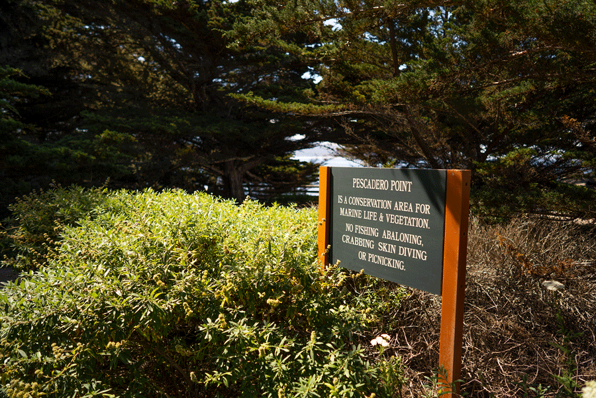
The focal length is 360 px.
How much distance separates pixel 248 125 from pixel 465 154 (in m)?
6.98

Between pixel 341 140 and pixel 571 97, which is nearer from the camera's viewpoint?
pixel 571 97

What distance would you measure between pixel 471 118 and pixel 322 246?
5166mm

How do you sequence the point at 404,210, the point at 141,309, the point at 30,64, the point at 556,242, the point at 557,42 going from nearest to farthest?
the point at 141,309 < the point at 404,210 < the point at 557,42 < the point at 556,242 < the point at 30,64

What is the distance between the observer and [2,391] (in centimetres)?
197

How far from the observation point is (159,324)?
6.39 feet

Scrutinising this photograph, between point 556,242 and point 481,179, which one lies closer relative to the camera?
point 556,242

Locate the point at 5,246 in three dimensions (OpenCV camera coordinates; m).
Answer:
(-5.34, 0.87, 6.67)

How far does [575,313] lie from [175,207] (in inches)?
156

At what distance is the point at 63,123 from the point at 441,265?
15.7 meters

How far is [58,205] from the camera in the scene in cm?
453

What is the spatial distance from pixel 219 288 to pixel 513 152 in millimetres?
5431

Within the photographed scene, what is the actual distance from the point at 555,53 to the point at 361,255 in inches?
224

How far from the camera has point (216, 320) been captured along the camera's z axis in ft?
7.15

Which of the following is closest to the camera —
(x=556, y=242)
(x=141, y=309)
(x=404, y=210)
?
(x=141, y=309)

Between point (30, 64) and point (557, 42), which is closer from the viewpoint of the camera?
point (557, 42)

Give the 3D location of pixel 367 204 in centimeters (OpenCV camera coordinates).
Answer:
(55, 4, 291)

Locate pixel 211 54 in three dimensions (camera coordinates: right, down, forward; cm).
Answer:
(-286, -476, 1207)

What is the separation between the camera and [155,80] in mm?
13891

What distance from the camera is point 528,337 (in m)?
3.15

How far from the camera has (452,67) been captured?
4430mm

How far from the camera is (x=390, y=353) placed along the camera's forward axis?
3.04 metres

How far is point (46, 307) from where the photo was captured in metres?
2.05
